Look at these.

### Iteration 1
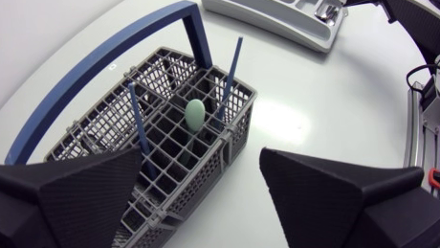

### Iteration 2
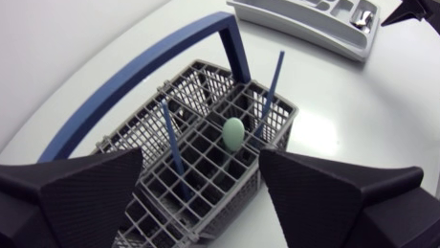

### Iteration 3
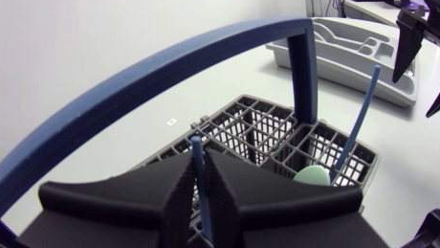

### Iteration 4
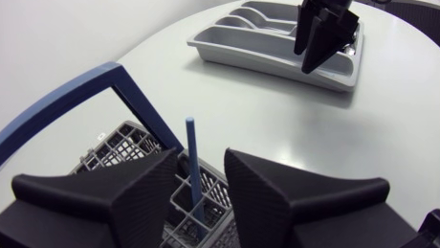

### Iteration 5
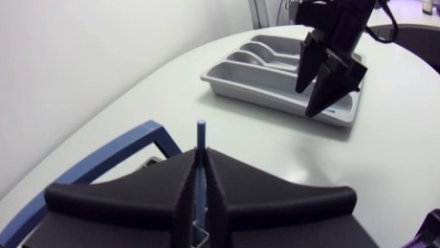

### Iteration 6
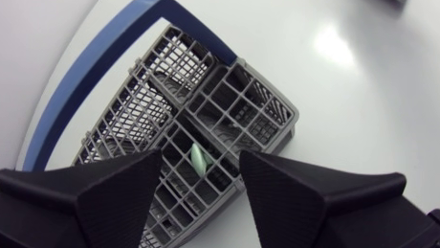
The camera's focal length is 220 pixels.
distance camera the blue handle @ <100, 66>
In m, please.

~0.083 metres.

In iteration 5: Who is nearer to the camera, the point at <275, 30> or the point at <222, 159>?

The point at <222, 159>.

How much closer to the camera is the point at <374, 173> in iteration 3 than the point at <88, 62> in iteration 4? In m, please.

0.440 metres.

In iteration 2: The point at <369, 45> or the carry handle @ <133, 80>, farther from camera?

The point at <369, 45>.

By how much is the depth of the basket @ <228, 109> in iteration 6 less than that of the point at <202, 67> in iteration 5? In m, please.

0.525 metres.

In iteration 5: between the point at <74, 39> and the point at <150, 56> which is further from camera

The point at <150, 56>.

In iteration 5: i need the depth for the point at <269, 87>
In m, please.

~0.502 metres.

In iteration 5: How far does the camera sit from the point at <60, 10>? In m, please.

~0.423 metres.

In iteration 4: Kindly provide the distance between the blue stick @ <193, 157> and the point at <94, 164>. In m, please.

~0.131 metres.

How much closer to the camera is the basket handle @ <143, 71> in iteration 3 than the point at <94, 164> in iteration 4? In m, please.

0.119 metres.

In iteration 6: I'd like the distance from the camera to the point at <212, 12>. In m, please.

~0.319 metres.

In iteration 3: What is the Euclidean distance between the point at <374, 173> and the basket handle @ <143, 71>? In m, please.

~0.152 metres.

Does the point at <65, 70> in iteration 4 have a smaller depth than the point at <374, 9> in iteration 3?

Yes.

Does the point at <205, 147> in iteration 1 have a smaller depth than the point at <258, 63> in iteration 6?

Yes.

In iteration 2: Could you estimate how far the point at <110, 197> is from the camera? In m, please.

~0.072 metres.

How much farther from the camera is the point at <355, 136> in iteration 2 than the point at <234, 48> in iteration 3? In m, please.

0.216 metres.

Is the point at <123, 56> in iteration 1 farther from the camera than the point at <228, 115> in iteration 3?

Yes.

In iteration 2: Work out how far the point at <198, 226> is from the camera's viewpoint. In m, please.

~0.160 metres.

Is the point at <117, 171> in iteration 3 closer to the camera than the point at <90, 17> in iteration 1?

Yes.

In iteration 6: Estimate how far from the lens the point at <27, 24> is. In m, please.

~0.350 metres.

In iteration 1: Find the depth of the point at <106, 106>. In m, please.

~0.231 metres.

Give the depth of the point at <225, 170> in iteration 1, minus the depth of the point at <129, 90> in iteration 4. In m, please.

0.183 metres.

